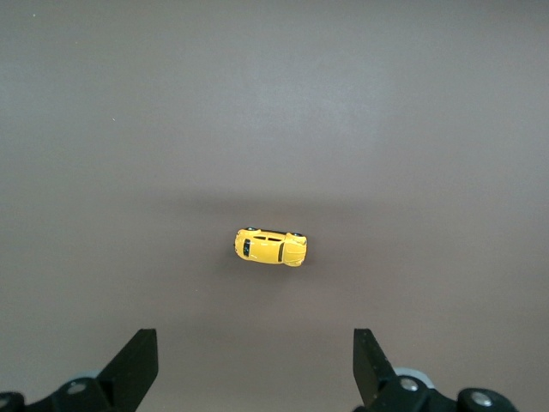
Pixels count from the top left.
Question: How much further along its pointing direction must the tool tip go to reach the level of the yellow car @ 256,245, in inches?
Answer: 12.1 inches

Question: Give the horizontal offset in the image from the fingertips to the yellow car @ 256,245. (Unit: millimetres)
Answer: 20 millimetres to the left

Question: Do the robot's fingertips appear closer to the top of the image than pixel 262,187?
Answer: no

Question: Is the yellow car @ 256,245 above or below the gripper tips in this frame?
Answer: above

